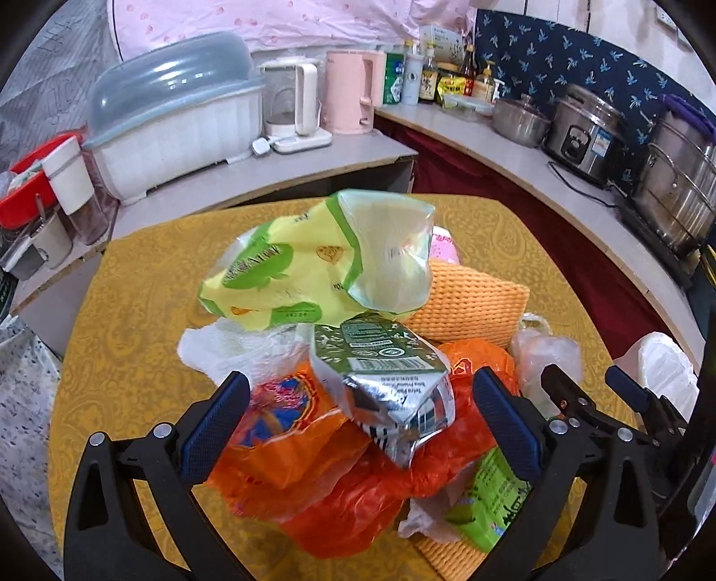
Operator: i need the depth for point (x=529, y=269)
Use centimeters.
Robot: 31.5
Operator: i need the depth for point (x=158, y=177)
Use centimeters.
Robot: 41.6
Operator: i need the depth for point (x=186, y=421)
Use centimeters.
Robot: 6.9
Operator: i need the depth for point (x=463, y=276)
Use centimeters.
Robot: 21.9
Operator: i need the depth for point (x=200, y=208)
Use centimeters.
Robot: 40.5
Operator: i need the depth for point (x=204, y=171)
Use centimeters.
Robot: 49.2
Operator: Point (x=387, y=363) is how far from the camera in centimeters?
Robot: 10.7
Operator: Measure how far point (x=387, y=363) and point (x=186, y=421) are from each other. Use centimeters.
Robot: 7.8
